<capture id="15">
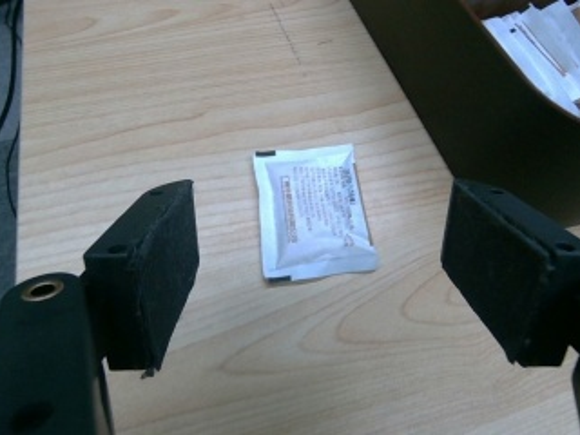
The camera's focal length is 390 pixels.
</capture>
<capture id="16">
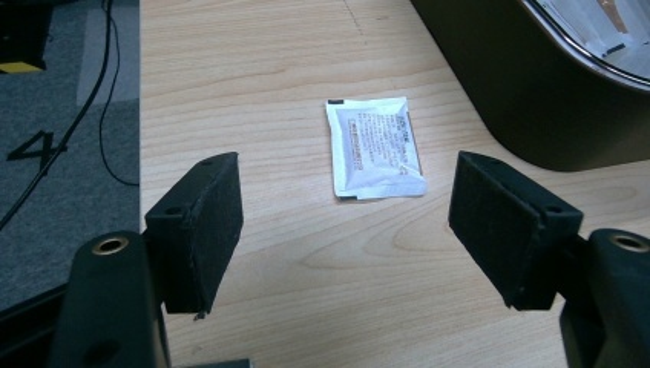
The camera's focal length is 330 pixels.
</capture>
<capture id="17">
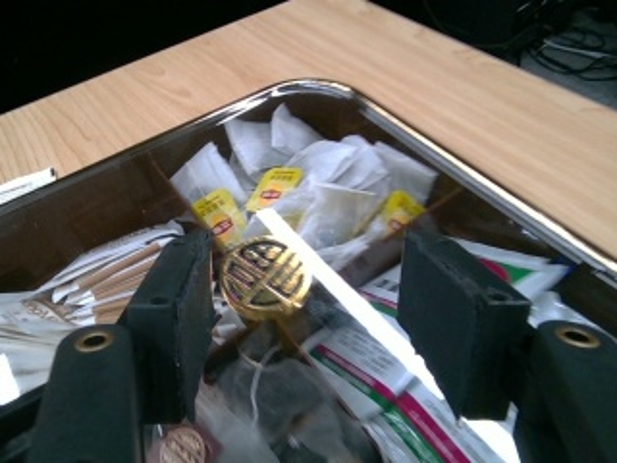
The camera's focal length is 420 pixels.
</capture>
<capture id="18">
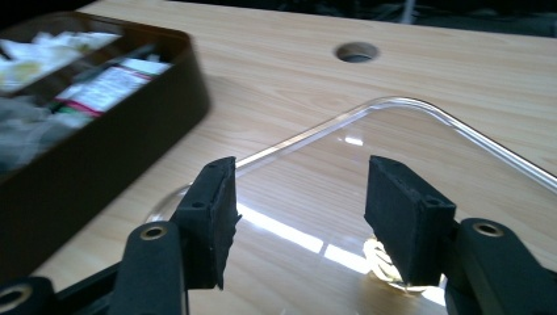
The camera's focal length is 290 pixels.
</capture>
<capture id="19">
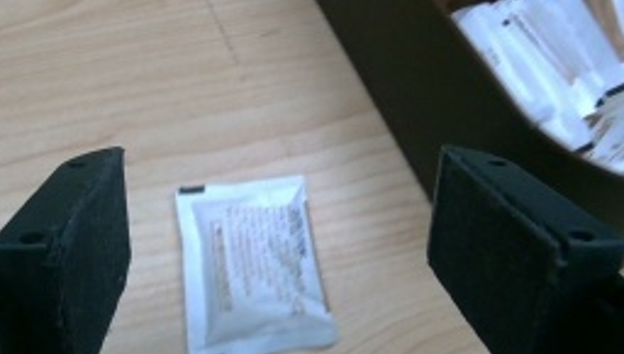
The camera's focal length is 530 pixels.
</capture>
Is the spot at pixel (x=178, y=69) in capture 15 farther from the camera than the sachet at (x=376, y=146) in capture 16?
yes
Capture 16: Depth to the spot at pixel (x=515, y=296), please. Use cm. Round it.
8 cm
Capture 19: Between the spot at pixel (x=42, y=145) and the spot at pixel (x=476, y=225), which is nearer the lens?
the spot at pixel (x=476, y=225)
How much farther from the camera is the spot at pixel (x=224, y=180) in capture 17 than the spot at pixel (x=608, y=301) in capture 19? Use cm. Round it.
16 cm
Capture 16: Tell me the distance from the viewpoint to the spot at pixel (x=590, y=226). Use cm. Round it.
18 cm
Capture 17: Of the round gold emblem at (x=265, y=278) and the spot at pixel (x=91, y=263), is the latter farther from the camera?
yes
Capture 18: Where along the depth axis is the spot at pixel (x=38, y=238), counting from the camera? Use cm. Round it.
18 cm
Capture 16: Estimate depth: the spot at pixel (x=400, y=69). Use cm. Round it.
23 cm
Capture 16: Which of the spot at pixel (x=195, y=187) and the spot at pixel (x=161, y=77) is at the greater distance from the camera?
the spot at pixel (x=161, y=77)
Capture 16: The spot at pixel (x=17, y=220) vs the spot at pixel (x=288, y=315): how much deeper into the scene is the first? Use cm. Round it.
66 cm
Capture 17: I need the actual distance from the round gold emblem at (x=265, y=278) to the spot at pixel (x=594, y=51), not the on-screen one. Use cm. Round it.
200 cm
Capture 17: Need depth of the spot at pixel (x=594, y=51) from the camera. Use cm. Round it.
167 cm
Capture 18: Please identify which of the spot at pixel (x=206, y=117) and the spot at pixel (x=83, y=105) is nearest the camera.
the spot at pixel (x=83, y=105)
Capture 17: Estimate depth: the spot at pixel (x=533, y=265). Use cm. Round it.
20 cm
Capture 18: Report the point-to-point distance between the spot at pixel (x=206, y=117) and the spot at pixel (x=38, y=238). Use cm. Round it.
15 cm
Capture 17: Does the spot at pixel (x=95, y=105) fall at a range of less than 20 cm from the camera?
no
